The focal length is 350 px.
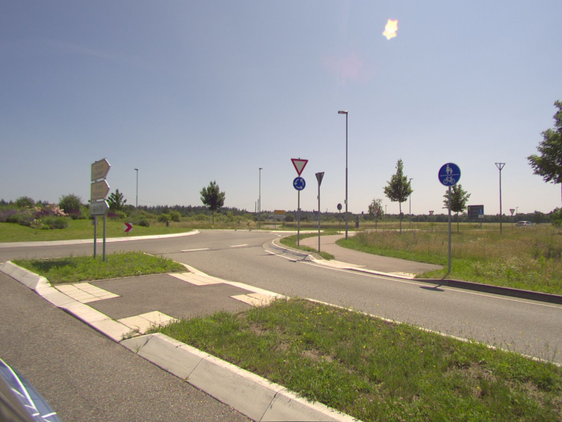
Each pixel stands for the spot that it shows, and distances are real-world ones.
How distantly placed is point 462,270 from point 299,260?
519 cm

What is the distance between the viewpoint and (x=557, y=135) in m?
11.6

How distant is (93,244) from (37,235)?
406 centimetres

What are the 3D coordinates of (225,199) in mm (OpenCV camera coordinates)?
(-8365, -1739, 53621)

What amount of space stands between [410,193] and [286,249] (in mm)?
13199

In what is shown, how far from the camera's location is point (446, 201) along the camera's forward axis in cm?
3108

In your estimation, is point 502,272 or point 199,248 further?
point 199,248

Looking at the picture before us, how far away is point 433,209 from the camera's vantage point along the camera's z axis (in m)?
37.1

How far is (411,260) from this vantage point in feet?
42.4

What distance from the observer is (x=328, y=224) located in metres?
77.6

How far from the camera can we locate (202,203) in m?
53.0

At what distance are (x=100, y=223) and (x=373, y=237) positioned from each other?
781 inches

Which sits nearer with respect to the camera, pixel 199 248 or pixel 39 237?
pixel 199 248

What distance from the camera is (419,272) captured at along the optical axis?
971 cm

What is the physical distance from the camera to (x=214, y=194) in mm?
53028

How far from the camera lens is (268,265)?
1080 centimetres

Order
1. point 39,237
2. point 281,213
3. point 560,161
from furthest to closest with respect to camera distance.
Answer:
1. point 281,213
2. point 39,237
3. point 560,161

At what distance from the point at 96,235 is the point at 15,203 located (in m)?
15.3

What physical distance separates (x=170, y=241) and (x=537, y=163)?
17.6 metres

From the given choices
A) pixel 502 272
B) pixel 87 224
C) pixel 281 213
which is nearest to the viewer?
pixel 502 272

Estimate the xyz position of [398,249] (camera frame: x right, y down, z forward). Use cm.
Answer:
(522, 168, 1534)

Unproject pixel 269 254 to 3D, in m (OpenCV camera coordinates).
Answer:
(-0.42, 1.69, 14.22)

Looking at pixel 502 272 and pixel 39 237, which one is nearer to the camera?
pixel 502 272
